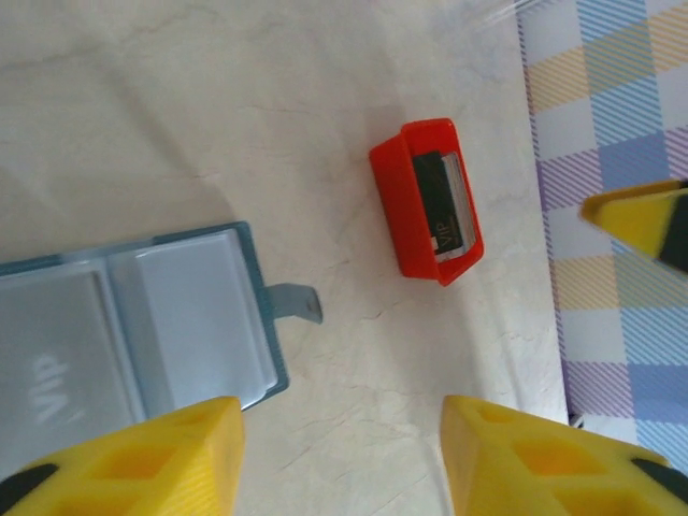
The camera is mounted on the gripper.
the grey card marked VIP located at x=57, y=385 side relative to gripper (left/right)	left
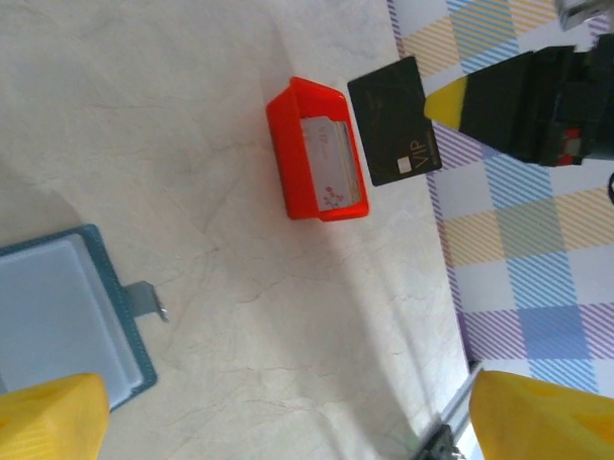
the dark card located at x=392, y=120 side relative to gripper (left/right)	right
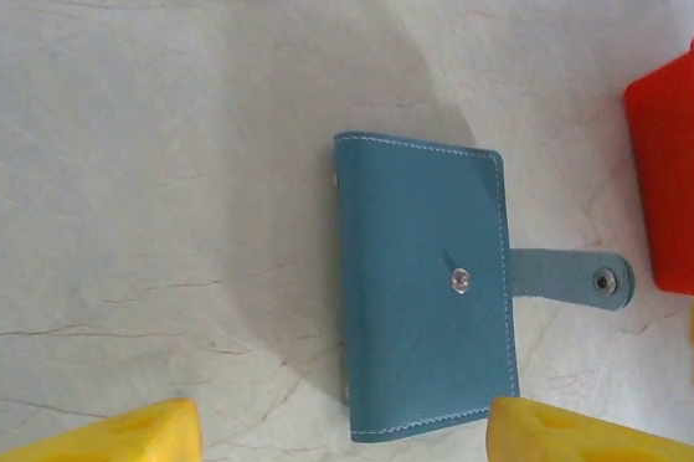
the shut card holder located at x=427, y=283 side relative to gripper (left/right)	right
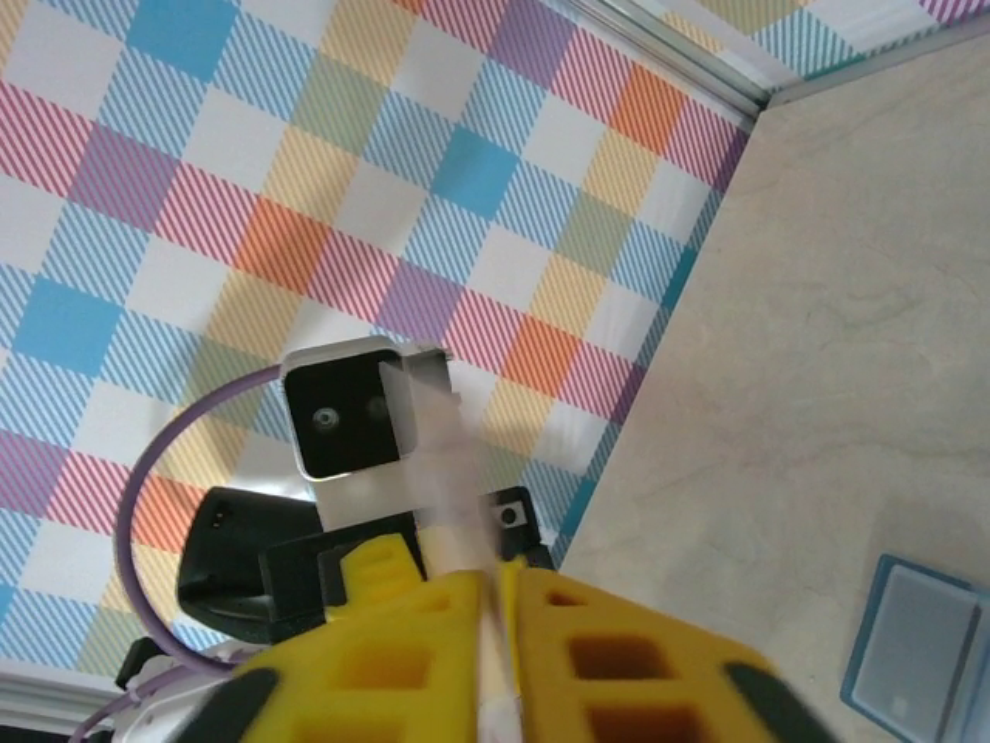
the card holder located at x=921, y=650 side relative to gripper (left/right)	right
